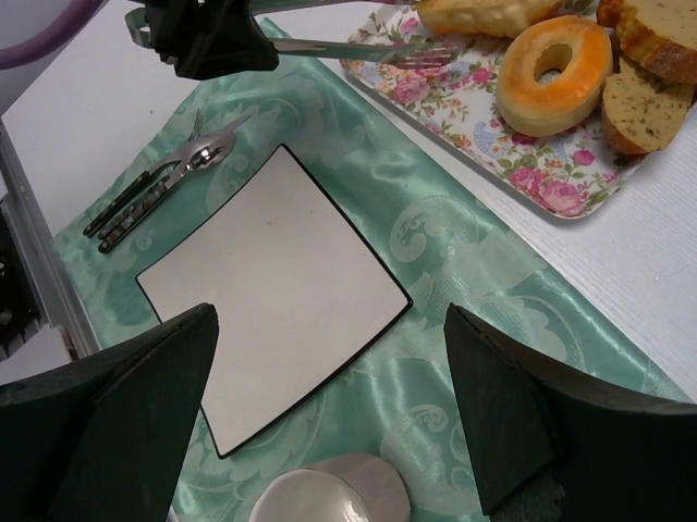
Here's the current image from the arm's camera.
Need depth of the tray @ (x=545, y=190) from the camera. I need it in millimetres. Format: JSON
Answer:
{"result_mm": 347}
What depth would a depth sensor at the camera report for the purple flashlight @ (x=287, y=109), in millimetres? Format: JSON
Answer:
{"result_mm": null}
